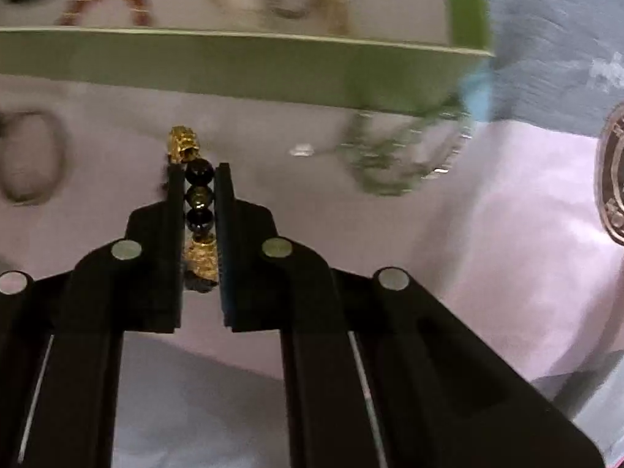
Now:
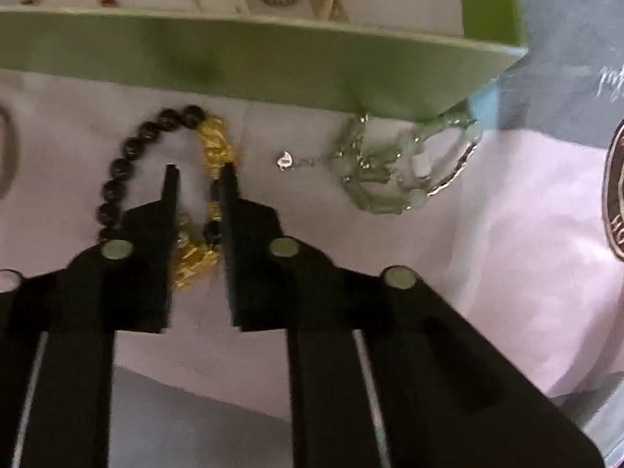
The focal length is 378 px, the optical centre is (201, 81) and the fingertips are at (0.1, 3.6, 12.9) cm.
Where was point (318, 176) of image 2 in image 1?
[329, 164]
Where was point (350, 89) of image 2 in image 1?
[353, 89]
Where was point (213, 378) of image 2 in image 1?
[238, 347]
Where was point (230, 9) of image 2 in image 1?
[247, 24]
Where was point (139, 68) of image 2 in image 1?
[170, 77]
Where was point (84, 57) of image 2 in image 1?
[122, 66]
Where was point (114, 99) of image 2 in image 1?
[149, 104]
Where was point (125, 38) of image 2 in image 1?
[156, 52]
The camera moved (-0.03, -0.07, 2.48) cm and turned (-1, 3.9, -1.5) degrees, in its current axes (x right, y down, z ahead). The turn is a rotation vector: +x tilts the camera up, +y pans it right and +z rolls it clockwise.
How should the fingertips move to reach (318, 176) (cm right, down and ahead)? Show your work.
Same point in image 1: (329, 164)
Lens distortion: too large to triangulate
Depth ~ 13.6 cm
Right of the camera ~ 4.5 cm
Down from the camera ~ 3.6 cm
Offset = (right, down, depth) - fingertips = (4.5, 3.6, 13.6) - (0.1, 3.6, 12.9) = (4.4, 0.0, 0.7) cm
Between the fingers? maybe
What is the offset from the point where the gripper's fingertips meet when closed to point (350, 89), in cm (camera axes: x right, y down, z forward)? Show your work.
Same point in image 1: (353, 89)
Lens distortion: small
Without the rotation = (353, 89) rotated by (1, -3.9, 1.5) degrees = (324, 86)
Parallax in x = 324 - 350 = -26 px
Pixels from centre = 324 - 201 = 123 px
Depth = (focal length * move right - pixels from centre * move ahead) / parallax = (378 * (-0.03) - 123 * 2.48) / (-26) = (-11.34 - 305.04) / (-26) = -316.38 / (-26) = 12.2 cm
Right of the camera ~ 5.1 cm
Down from the camera ~ 0.3 cm
Offset = (right, down, depth) - fingertips = (5.1, 0.3, 12.2) - (0.1, 3.6, 12.9) = (5.0, -3.3, -0.7) cm
Between the fingers? no
